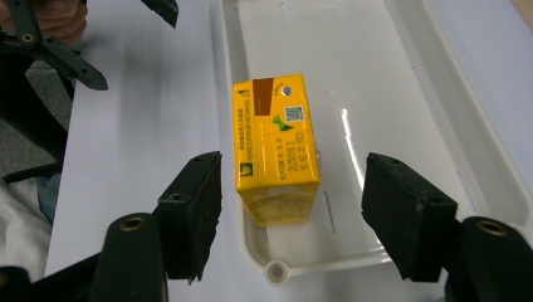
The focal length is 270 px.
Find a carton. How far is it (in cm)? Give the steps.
Location: (274, 149)
Opposite edges: (234, 155), (314, 146)
Span in pixels = sqrt((314 - 234)^2 + (155 - 146)^2) = 81 px
Physical span: about 3.9 cm
Distance from the camera = focal length * physical span / span in pixels = 270 * 3.9 / 81 = 13.0 cm
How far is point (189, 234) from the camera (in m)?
0.069
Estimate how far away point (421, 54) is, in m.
0.271
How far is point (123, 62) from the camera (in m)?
0.302
